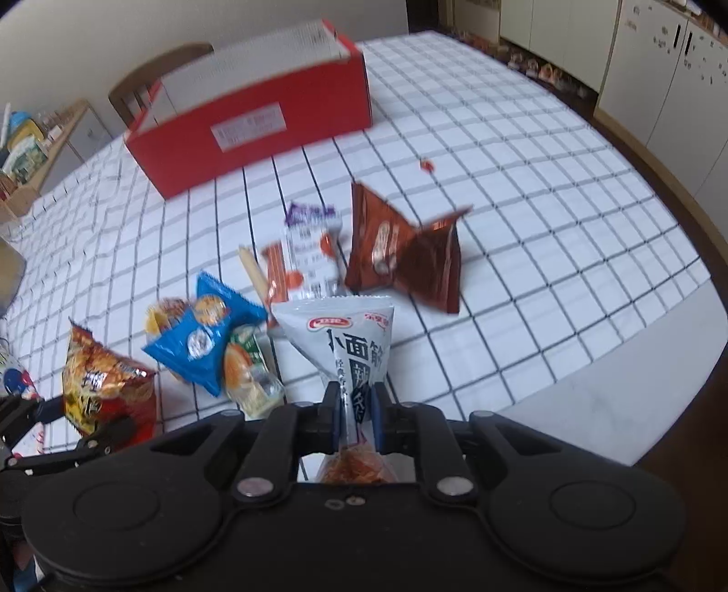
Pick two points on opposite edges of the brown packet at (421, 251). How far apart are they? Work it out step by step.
Real size ~ 8.1 cm
Opposite edges: (352, 237), (461, 260)
Size in the image = sqrt((461 - 352)**2 + (260 - 237)**2) = 111 px
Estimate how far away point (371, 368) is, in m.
0.13
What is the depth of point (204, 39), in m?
0.80
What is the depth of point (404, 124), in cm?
36.3
